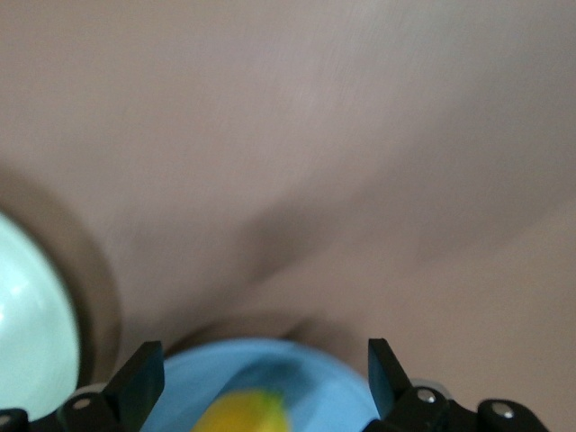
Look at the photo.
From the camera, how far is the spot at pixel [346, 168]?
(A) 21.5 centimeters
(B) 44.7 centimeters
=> A
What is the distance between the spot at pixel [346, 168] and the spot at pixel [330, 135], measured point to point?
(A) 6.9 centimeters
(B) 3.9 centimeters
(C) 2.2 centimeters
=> C
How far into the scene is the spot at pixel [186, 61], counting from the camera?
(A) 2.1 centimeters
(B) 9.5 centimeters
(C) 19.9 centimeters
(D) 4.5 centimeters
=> C
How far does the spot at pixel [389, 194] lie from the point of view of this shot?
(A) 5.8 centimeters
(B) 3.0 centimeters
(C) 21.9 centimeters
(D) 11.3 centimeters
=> C
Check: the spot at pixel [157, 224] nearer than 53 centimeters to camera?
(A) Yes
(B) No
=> A
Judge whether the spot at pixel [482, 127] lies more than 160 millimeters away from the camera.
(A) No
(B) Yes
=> B
